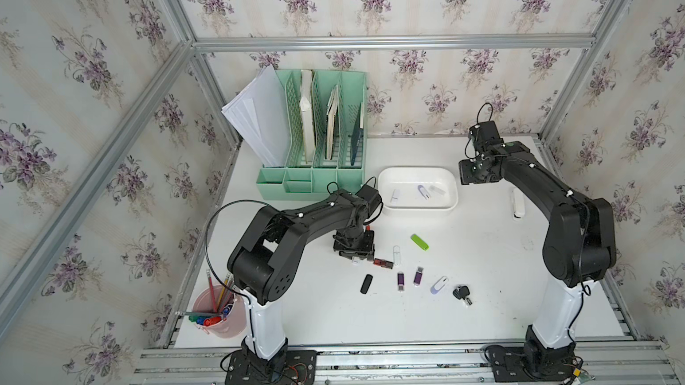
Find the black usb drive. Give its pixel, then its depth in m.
(366, 283), 0.874 m
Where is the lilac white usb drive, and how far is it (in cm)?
(436, 287), 86.7 cm
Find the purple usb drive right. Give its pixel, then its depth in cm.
(417, 281), 88.0 cm
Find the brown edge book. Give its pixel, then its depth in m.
(334, 103), 1.027 m
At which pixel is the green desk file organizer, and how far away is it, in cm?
(325, 118), 101.4 cm
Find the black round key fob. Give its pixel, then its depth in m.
(461, 292), 0.832 m
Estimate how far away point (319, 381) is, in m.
0.733
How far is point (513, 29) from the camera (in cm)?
97.4
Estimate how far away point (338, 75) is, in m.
1.052
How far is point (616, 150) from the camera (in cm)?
92.1
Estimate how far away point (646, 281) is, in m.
0.822
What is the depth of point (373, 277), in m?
0.889
